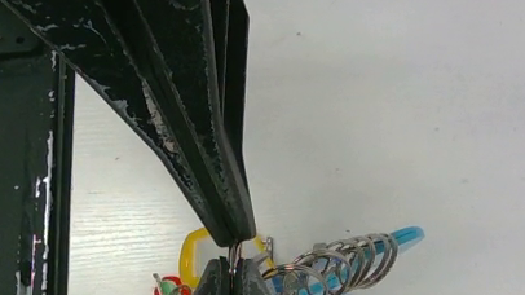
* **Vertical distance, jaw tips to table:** 189 millimeters
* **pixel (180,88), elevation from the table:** 231 millimeters
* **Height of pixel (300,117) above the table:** 0 millimeters
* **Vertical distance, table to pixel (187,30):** 243 millimeters
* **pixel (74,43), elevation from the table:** 243 millimeters
